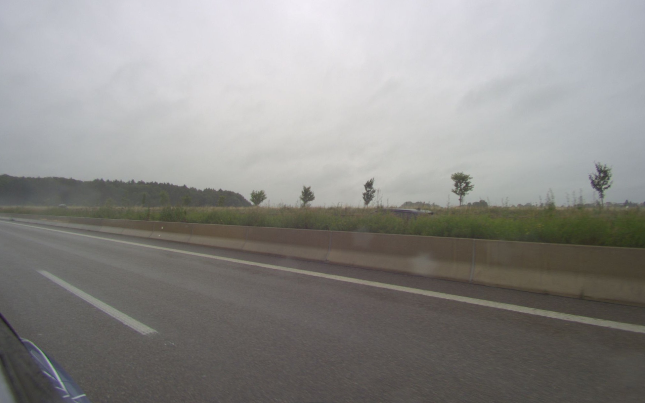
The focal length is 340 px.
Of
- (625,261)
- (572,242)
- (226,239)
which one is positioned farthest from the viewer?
(226,239)

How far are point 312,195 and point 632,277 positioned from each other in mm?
39303

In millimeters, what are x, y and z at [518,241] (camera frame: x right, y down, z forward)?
(3557, 701, 5917)

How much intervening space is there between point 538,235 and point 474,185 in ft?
87.3

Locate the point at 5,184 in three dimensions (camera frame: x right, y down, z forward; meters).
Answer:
(-3.66, -0.18, 3.93)

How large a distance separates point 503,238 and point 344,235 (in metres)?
3.51

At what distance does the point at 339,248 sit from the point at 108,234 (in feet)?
51.3

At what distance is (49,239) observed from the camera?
16041mm

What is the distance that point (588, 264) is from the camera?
17.0ft

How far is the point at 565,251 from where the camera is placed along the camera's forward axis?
5.41m

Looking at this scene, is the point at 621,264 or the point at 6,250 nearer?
the point at 621,264

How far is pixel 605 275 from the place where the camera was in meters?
5.04

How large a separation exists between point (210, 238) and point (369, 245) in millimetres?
6709

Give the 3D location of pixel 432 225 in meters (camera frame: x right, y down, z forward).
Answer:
(2.52, 0.53, 7.37)

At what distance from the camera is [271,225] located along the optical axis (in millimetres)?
10843

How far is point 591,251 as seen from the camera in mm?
5248

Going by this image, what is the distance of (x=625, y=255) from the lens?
492cm

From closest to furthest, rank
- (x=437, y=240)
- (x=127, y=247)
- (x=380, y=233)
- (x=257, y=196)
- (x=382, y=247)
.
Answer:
1. (x=437, y=240)
2. (x=382, y=247)
3. (x=380, y=233)
4. (x=127, y=247)
5. (x=257, y=196)

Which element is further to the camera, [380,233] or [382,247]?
[380,233]

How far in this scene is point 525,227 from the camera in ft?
19.6

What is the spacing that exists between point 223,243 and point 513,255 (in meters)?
8.68

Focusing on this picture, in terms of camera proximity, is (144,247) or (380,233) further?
(144,247)

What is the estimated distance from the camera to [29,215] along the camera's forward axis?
3633 cm
